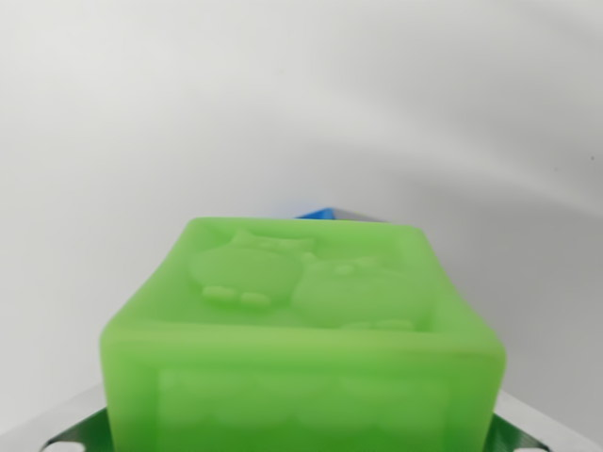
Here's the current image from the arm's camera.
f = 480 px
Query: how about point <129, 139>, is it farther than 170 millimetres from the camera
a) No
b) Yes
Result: b) Yes
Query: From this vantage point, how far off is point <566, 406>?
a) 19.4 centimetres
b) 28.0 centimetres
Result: b) 28.0 centimetres
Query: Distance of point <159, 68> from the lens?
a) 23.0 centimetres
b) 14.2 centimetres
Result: a) 23.0 centimetres
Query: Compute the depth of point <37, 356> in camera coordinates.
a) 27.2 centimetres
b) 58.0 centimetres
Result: a) 27.2 centimetres
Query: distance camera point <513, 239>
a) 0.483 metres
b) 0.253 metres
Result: b) 0.253 metres
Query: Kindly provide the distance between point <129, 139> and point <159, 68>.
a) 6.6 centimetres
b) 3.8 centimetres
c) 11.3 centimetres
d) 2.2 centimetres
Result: b) 3.8 centimetres
